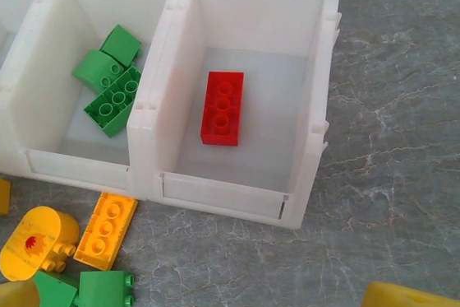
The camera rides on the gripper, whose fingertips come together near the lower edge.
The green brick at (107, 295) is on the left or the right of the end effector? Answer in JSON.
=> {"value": "left"}
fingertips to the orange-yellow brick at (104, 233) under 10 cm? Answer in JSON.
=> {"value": false}
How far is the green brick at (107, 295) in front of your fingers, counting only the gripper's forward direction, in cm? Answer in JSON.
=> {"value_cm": 11.1}
